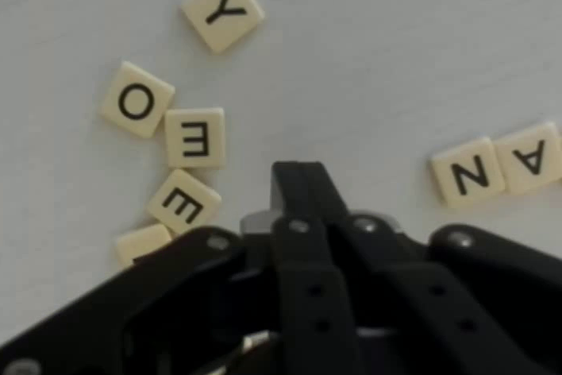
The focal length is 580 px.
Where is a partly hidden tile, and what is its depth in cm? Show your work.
Pixel: (467, 170)
Edges: (438, 184), (498, 164)
Apparent size = √((498 - 438)² + (184 - 164)²) = 63 px
Physical size ≈ 1.9 cm
Depth = focal length · physical size / apparent size = 580 · 1.9 / 63 = 17.5 cm
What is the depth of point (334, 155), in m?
0.186
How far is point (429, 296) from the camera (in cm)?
9.6
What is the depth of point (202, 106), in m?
0.183
